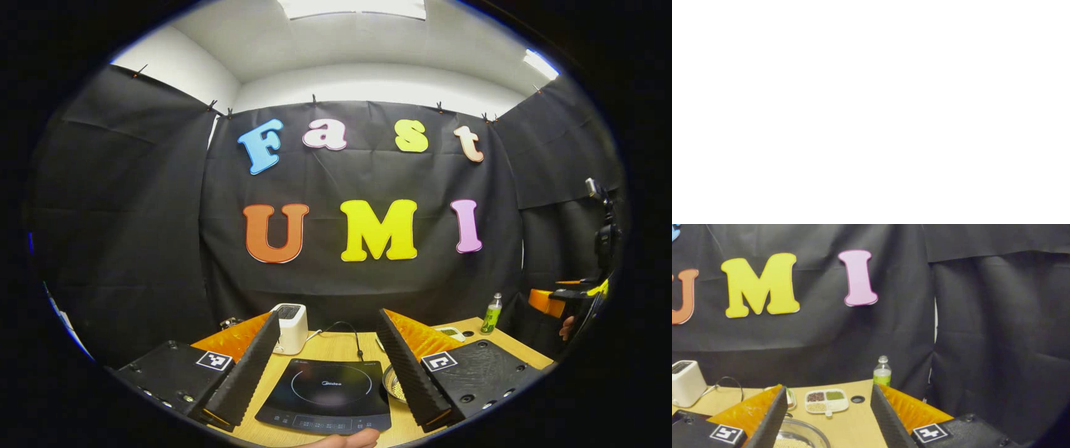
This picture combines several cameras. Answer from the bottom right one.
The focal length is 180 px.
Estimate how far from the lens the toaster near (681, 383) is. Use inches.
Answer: approx. 14.2 inches
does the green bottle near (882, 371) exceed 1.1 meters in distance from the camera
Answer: no
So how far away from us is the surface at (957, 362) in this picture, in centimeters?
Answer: approx. 93.8 centimeters
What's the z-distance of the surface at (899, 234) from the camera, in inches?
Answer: approx. 35.5 inches
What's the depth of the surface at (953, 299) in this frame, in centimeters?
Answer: approx. 90.5 centimeters
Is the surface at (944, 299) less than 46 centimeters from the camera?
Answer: no
